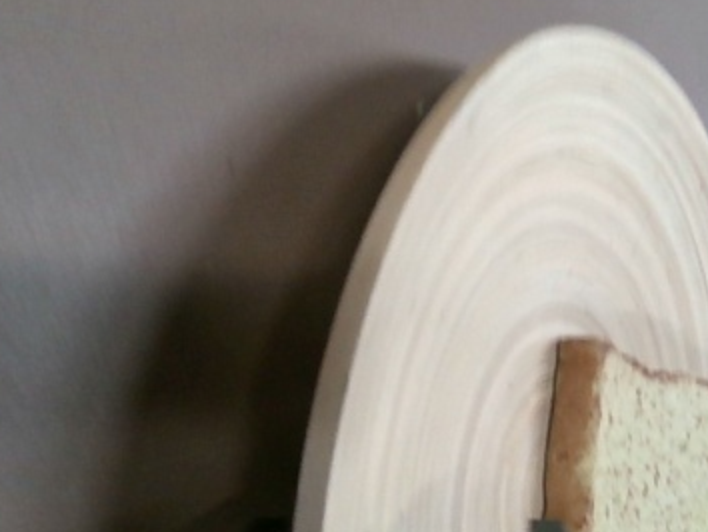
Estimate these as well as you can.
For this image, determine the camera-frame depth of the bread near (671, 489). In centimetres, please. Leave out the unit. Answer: 26.8
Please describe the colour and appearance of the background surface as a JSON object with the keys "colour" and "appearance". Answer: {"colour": "grey", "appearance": "plain, with a dark shadow"}
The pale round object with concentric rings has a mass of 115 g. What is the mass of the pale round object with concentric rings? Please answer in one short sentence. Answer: The pale round object has a mass of 115 g.
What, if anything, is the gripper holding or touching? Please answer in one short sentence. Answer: The gripper does not appear to be holding anything.
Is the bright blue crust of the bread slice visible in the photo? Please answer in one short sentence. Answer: The crust of the bread slice is visible, but it is brown rather than bright blue.
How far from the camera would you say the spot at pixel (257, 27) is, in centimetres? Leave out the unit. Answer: 18.8
